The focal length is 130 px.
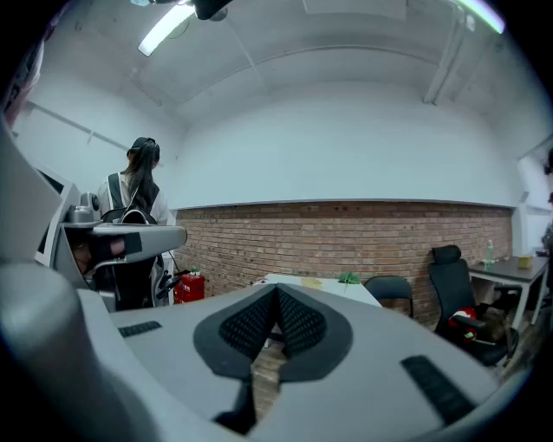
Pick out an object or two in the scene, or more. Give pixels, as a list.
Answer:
- person (133, 198)

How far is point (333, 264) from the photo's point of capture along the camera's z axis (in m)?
1.045

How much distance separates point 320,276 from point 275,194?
2.699 ft

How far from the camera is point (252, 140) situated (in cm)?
132.9

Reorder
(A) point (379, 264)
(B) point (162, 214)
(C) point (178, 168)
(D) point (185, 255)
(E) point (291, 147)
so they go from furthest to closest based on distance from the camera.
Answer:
(C) point (178, 168) > (D) point (185, 255) > (E) point (291, 147) > (A) point (379, 264) > (B) point (162, 214)

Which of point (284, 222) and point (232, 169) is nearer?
point (284, 222)

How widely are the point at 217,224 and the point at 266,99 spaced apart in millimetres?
1775

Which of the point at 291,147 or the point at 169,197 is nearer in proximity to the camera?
the point at 291,147

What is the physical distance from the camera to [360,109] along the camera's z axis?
3.196 feet

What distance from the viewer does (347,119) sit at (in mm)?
1013

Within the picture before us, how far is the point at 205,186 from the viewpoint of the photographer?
57.87 inches

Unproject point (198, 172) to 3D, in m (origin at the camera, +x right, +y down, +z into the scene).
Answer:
(-1.069, -0.667, 1.571)

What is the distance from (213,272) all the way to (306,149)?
1685mm

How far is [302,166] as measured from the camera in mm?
1102

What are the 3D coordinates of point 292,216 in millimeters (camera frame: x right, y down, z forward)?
(151, -45, 1223)

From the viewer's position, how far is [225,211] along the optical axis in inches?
58.74

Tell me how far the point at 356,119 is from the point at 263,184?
1.147 m

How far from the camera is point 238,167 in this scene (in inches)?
52.57
